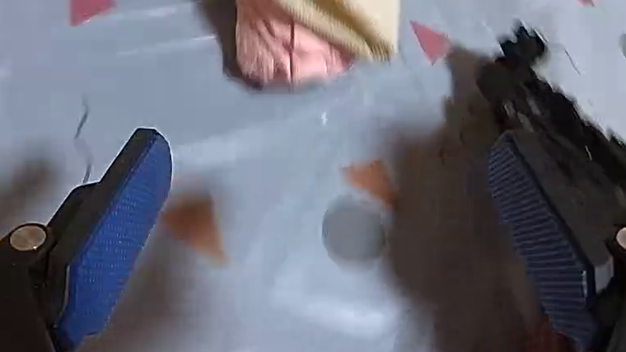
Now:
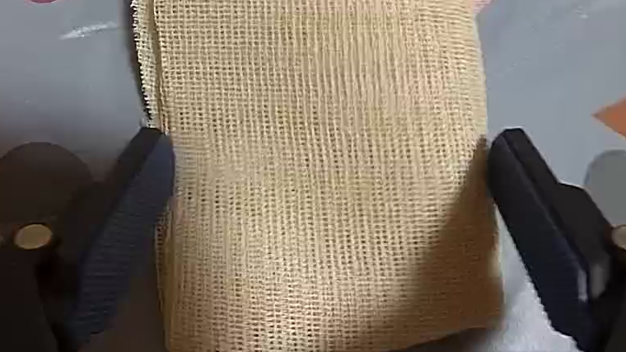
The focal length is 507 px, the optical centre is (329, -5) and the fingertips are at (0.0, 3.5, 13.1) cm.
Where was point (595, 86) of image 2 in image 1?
[346, 149]
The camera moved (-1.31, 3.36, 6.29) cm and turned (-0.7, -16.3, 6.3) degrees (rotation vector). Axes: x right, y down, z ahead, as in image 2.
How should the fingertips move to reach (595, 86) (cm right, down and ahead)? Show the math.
In image 1: (346, 149)
Lens distortion: too large to triangulate
Depth ≈ 15.2 cm
Right of the camera ≈ 9.0 cm
Down from the camera ≈ 3.1 cm
Offset = (right, down, depth) - fingertips = (9.0, 3.1, 15.2) - (0.0, 3.5, 13.1) = (9.0, -0.4, 2.1) cm
Would the fingertips close on that exact spot? no
